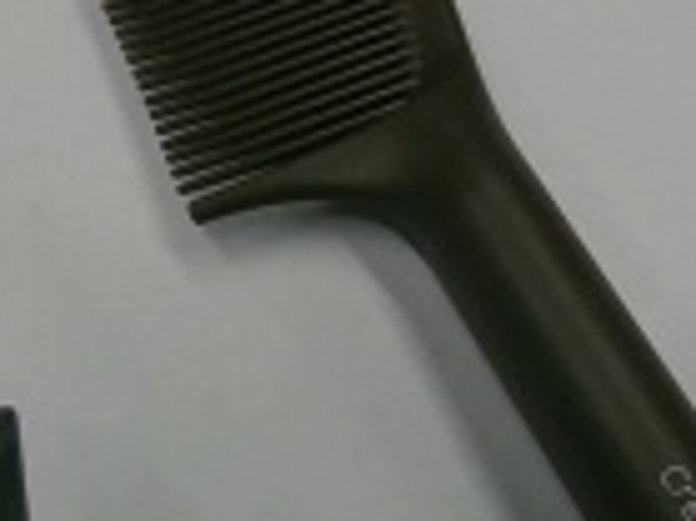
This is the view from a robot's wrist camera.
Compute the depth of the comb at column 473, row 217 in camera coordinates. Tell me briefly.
Somewhere near 15 cm.
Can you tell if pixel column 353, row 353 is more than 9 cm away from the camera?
Yes.
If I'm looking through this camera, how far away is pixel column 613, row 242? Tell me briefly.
Depth: 16 cm.
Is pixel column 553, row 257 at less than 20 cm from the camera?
Yes.
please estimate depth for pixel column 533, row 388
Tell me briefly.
The depth is 13 cm.
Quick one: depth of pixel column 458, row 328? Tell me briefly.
Maybe 15 cm.
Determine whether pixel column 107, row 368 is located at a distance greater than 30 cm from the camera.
No.
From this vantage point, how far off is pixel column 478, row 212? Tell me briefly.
Close to 15 cm.
